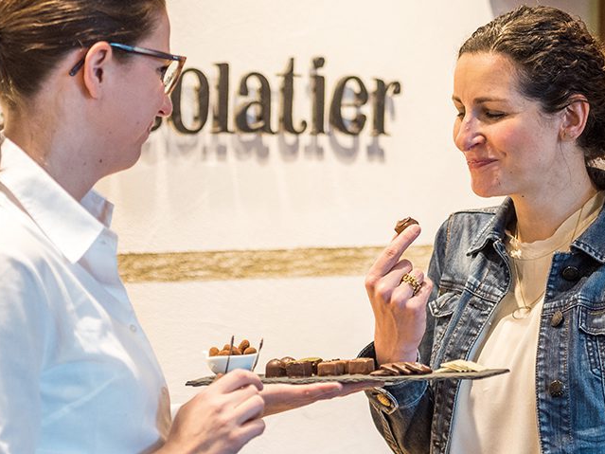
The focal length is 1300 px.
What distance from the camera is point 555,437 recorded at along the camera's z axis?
212 centimetres

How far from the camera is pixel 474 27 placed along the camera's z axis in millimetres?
3876

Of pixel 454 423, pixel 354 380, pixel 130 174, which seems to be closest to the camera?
pixel 354 380

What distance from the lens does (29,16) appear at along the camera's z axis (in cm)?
153

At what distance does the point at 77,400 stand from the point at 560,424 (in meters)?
0.99

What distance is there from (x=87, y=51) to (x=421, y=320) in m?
0.85

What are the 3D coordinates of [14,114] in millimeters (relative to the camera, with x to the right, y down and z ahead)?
(-350, -137, 1578)

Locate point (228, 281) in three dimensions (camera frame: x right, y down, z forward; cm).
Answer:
(-20, 14, 349)

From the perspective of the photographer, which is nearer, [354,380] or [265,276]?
[354,380]

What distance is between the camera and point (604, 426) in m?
2.12

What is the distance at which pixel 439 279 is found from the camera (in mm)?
2455

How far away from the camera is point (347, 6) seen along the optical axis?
12.1 ft

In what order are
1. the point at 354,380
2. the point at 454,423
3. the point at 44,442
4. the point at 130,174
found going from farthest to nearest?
1. the point at 130,174
2. the point at 454,423
3. the point at 354,380
4. the point at 44,442

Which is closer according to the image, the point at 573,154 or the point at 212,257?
the point at 573,154

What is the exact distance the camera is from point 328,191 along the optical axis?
12.0 ft

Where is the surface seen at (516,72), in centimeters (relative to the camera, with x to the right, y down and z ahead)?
(37, -27, 227)

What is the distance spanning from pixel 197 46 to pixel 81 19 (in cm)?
190

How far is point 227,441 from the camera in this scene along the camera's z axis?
1471 mm

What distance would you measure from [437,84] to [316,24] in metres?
0.45

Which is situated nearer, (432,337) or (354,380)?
(354,380)

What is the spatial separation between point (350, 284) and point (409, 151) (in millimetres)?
437

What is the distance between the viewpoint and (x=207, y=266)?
3.44 meters

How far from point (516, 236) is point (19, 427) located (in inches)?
50.0
